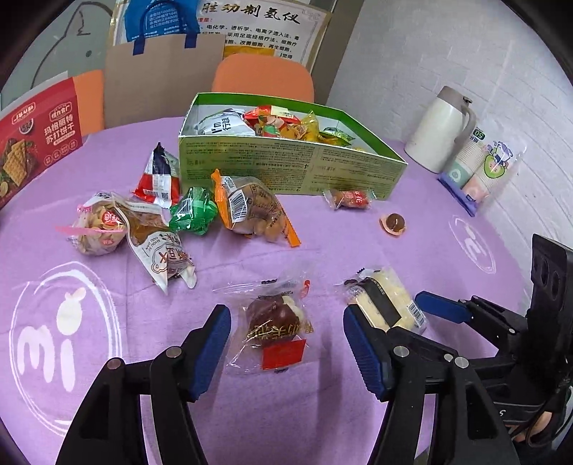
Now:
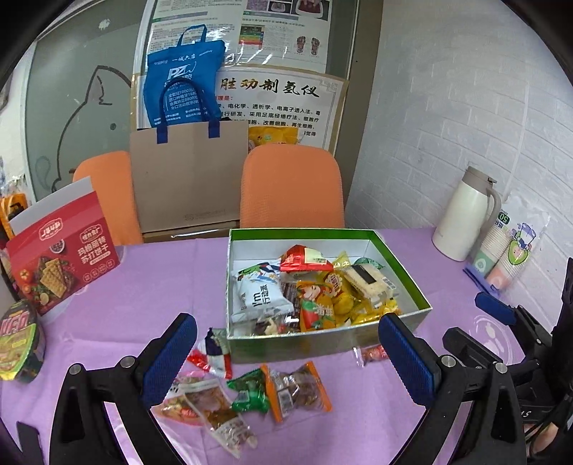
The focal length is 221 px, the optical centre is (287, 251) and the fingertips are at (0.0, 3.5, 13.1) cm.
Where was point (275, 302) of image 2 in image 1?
[236, 127]
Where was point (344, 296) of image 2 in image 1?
[310, 138]
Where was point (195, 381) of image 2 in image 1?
[133, 202]
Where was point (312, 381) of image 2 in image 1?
[273, 200]
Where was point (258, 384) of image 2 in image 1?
[205, 192]
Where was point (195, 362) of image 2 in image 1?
[139, 194]
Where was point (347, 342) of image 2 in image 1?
[314, 180]
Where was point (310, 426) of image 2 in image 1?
[271, 263]
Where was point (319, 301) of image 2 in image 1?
[283, 134]
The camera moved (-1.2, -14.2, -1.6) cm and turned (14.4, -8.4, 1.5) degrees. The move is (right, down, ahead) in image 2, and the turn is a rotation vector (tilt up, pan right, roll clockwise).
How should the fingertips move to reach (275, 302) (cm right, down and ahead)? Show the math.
In image 1: (236, 127)
Lens distortion: too large to triangulate
Estimated depth ≈ 26.7 cm
Right of the camera = (x - centre x) * depth / focal length = (275 - 287) * 26.7 / 221 = -1.4 cm
Down from the camera = (y - centre y) * depth / focal length = (302 - 251) * 26.7 / 221 = 6.2 cm
From the fingertips = (right, down, depth) - fingertips = (-1.4, 6.2, 26.7) - (0.0, 3.5, 13.1) = (-1.4, 2.7, 13.6) cm
Between the fingers? no
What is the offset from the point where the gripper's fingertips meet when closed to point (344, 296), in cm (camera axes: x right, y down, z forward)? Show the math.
In image 1: (310, 138)
Lens distortion: too large to triangulate
Estimated depth ≈ 29.8 cm
Right of the camera ≈ 7.9 cm
Down from the camera ≈ 6.3 cm
From the fingertips = (right, down, depth) - fingertips = (7.9, 6.3, 29.8) - (0.0, 3.5, 13.1) = (7.9, 2.8, 16.7) cm
Between the fingers? no
